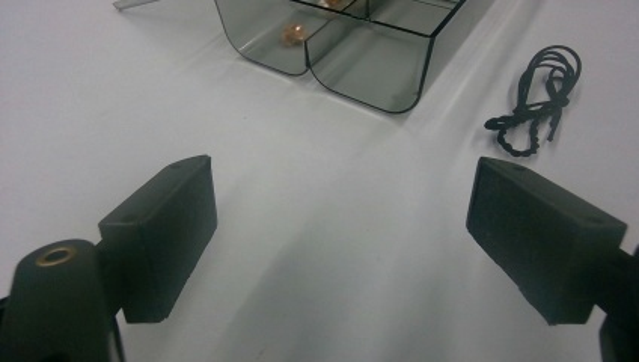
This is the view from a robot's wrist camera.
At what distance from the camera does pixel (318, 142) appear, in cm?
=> 15.4
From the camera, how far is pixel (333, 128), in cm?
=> 15.9
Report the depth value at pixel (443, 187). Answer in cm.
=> 13.4
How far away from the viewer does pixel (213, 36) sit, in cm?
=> 21.9
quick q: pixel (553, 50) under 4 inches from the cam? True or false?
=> False
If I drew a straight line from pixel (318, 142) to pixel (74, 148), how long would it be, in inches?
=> 4.8
